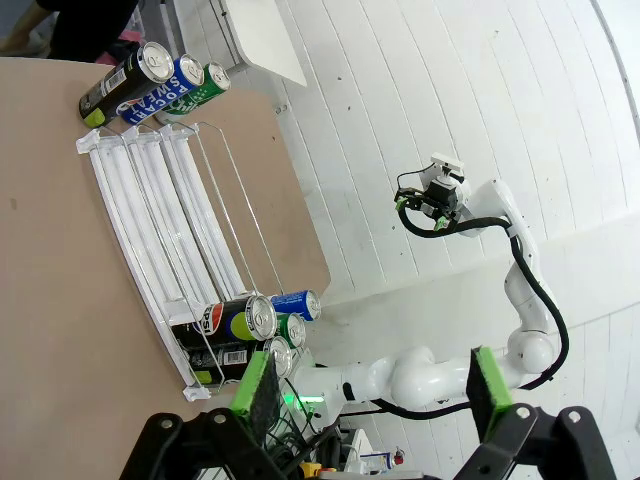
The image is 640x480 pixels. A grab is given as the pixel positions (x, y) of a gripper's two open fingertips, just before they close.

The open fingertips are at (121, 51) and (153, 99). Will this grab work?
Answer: Yes

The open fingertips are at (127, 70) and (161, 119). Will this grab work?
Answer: No

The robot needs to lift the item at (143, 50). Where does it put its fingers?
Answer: [[121, 54], [163, 88]]

